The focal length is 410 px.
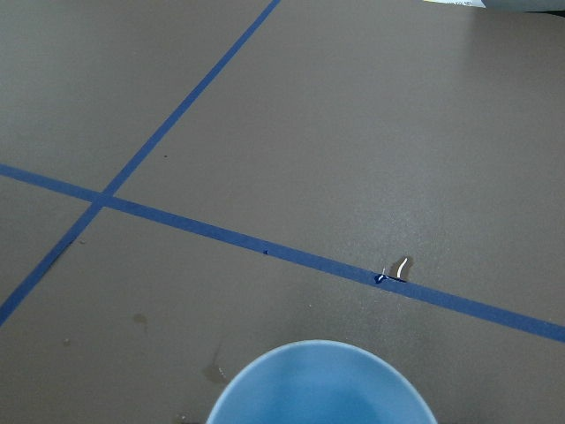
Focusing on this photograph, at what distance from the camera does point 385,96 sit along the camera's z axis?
1.229 feet

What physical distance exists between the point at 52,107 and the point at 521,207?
0.411 m

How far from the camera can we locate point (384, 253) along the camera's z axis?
0.267 metres

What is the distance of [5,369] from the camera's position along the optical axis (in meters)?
0.229

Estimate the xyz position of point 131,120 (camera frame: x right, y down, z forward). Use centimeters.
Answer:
(-13.7, -8.1, 36.7)

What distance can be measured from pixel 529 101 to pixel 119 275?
36.8 cm

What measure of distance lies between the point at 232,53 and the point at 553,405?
1.312 ft

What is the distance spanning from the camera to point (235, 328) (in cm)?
23.9

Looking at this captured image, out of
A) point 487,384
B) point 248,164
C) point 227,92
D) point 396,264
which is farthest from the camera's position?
point 227,92

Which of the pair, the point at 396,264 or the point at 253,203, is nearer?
the point at 396,264

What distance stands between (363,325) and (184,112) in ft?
0.813

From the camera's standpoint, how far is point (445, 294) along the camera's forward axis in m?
0.247

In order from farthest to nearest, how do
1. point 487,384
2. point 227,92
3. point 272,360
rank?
point 227,92, point 487,384, point 272,360

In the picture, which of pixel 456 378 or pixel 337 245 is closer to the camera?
pixel 456 378

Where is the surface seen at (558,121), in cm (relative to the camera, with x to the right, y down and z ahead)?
(23.3, -7.5, 34.3)

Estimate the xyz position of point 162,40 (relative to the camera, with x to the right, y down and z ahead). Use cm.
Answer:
(-13.5, -19.2, 45.8)

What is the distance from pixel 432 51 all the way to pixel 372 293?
0.958ft

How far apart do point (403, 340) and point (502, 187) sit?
14.7cm

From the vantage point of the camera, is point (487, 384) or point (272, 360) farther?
point (487, 384)

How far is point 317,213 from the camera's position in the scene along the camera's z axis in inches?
11.47

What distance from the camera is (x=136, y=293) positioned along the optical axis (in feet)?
0.840

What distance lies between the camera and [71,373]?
0.226 m

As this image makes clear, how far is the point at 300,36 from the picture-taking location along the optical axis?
45.0 centimetres
